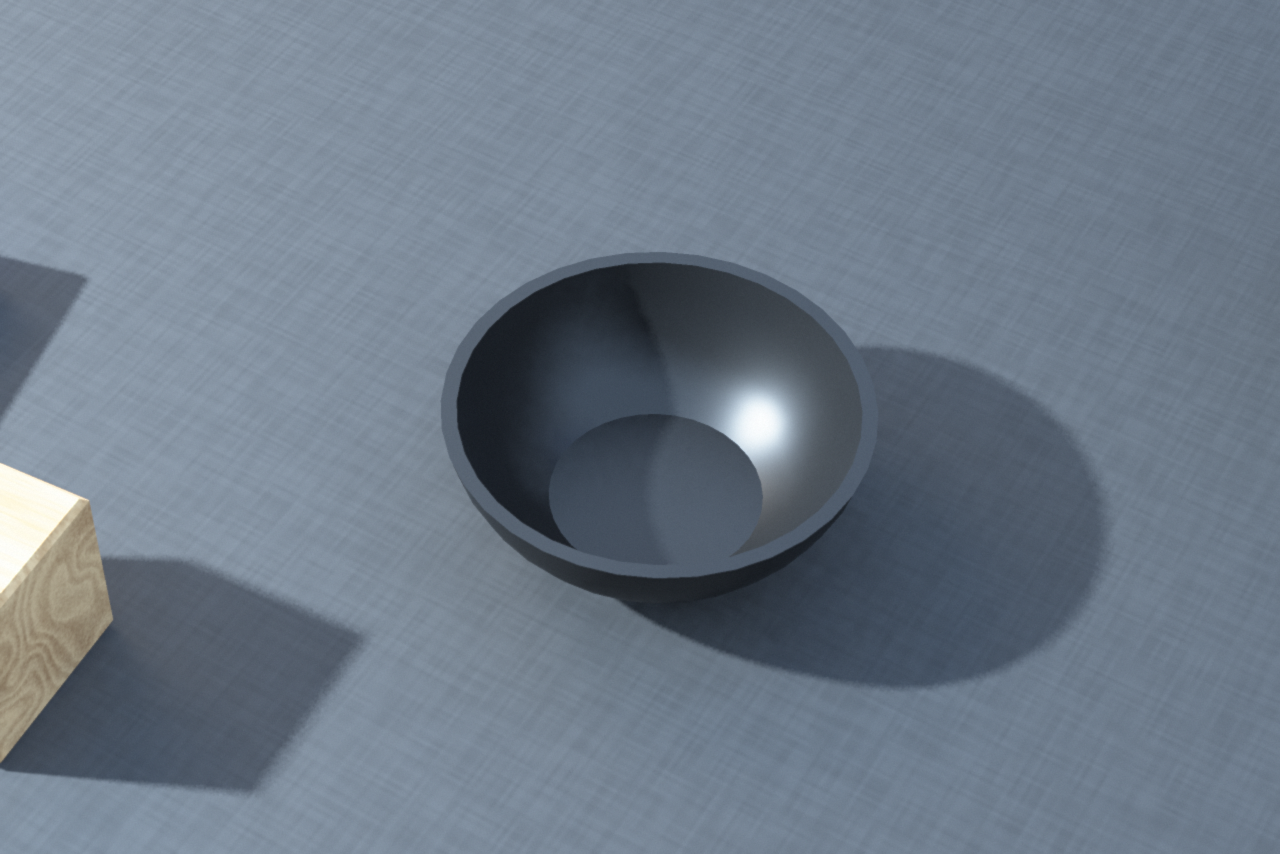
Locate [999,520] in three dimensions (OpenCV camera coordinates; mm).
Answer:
(71, 19, 540)

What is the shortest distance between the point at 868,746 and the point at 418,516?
0.332 feet

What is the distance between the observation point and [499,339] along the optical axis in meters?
0.53

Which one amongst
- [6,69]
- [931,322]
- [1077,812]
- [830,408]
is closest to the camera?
[1077,812]

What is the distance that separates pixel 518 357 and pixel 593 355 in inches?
0.69

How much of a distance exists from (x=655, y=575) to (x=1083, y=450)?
10.9 centimetres

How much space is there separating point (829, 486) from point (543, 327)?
0.07m

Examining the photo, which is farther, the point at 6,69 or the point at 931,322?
the point at 6,69

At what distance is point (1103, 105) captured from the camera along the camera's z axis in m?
0.62

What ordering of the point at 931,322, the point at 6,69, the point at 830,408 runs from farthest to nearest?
1. the point at 6,69
2. the point at 931,322
3. the point at 830,408

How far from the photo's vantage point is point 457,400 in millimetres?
518

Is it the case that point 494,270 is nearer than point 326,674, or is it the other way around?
point 326,674

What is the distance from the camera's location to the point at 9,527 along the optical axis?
1.589 ft

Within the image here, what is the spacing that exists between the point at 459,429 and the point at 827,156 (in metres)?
0.14

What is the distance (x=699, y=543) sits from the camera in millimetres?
529

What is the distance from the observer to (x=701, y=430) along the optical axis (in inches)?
21.58

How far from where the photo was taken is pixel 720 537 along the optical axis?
0.53 m

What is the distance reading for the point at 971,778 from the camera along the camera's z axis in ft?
1.64

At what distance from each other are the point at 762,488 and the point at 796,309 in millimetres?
36

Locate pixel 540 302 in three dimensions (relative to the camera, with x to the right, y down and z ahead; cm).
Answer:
(-2.0, -2.5, 53.9)

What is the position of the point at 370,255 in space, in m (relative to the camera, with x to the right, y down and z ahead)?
(-0.058, -0.037, 0.585)

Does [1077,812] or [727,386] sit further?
[727,386]

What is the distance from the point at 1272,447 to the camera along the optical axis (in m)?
0.55
